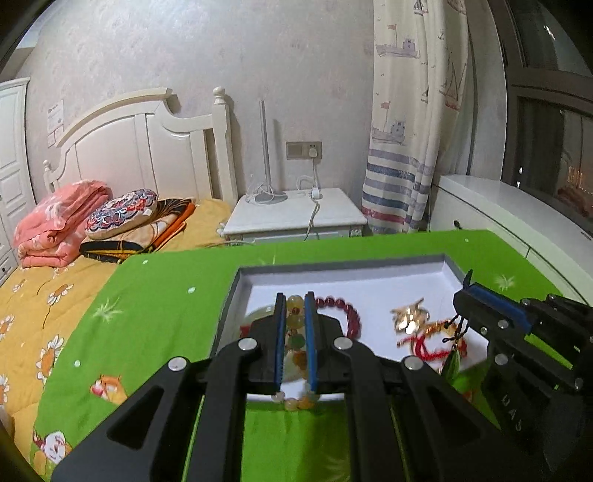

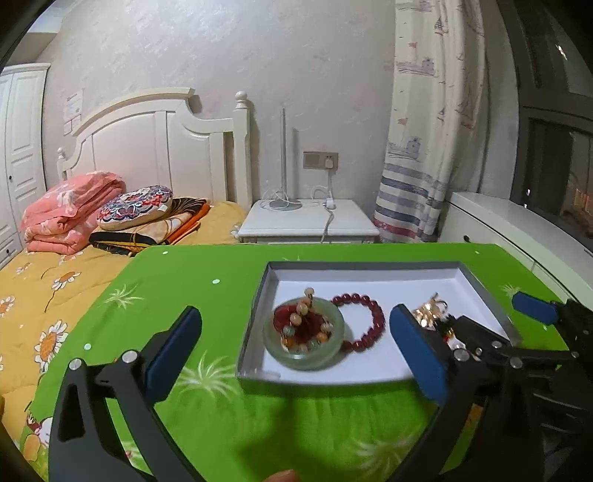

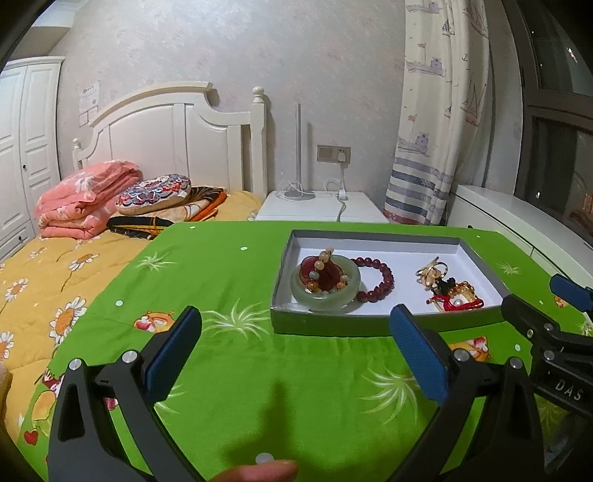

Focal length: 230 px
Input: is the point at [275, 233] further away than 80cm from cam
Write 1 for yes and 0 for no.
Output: 0
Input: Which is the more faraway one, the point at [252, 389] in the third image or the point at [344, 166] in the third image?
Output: the point at [344, 166] in the third image
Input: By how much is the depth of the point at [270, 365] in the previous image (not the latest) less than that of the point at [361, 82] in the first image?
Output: 70cm
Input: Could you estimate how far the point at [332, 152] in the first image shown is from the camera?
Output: 107cm
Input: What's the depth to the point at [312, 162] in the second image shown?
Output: 109cm
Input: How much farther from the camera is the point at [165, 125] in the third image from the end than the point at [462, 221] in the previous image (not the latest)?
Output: 32cm
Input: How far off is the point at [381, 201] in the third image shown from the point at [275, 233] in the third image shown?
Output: 99cm
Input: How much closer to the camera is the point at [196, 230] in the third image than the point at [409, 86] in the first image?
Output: 21cm
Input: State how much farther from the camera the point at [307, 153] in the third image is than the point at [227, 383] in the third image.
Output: 97cm
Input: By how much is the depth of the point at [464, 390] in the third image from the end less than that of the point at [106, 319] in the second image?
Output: 7cm
